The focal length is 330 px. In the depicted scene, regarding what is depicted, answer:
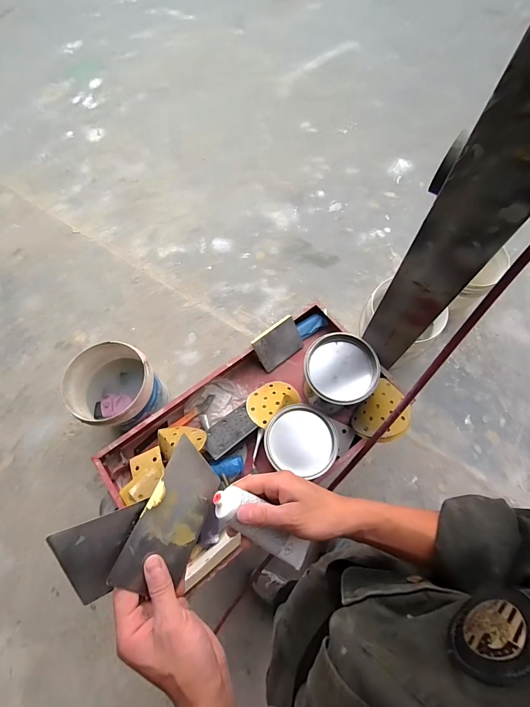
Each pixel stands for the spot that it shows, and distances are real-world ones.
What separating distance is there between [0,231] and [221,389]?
1875mm

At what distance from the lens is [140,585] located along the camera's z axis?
303mm

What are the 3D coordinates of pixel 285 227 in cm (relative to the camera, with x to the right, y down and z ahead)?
(11.3, -69.7, 180.8)

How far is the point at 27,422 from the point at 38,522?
1.385ft

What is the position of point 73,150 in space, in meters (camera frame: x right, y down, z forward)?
(-1.198, -1.272, 2.058)

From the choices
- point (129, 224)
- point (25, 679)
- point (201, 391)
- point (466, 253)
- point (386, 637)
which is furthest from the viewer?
point (129, 224)

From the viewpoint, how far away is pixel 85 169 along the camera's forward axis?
6.687 ft

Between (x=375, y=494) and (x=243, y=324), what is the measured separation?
0.97m

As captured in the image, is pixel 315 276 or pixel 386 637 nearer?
pixel 386 637

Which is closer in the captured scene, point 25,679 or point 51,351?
point 25,679

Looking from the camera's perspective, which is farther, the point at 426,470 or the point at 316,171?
the point at 316,171

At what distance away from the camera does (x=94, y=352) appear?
127.3 cm

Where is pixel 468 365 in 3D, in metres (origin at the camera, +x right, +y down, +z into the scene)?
(0.923, 0.054, 1.478)

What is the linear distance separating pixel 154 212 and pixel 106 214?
27.8 cm

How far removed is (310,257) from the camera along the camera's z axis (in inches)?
66.07

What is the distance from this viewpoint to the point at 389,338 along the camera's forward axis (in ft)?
2.27

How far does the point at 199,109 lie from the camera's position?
6.796ft

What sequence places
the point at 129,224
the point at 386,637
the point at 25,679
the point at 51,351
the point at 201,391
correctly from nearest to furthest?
1. the point at 386,637
2. the point at 201,391
3. the point at 25,679
4. the point at 51,351
5. the point at 129,224

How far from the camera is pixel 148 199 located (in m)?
1.91

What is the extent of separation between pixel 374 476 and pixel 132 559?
4.008 feet

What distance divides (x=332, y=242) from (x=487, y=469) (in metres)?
1.27

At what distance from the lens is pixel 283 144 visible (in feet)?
6.66

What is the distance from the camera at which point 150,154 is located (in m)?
2.01
